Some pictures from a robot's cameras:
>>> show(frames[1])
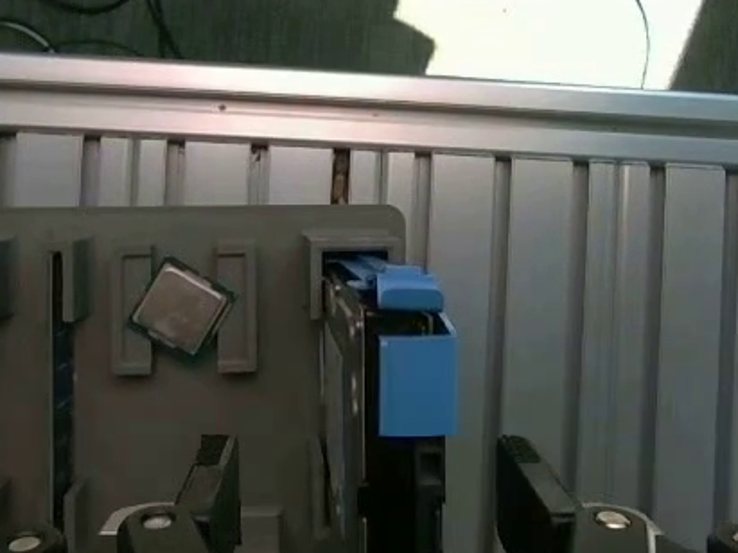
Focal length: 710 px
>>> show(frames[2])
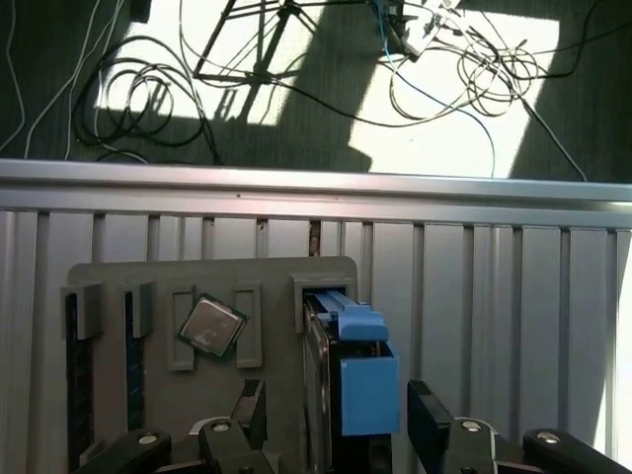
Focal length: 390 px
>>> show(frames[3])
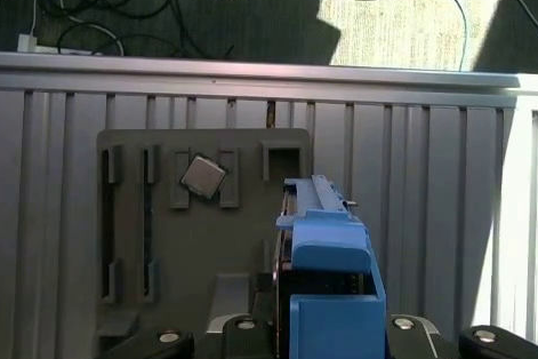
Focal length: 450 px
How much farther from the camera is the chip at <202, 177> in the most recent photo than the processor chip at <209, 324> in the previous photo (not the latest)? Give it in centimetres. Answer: 16.3 centimetres.
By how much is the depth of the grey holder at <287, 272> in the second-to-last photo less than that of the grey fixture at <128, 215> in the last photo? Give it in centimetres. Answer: 15.1 centimetres.
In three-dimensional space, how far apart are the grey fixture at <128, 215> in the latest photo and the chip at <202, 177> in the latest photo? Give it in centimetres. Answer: 8.2 centimetres.
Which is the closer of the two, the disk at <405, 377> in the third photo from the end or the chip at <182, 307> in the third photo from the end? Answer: The disk.
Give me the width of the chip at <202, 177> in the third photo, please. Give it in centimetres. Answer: 3.6 centimetres.
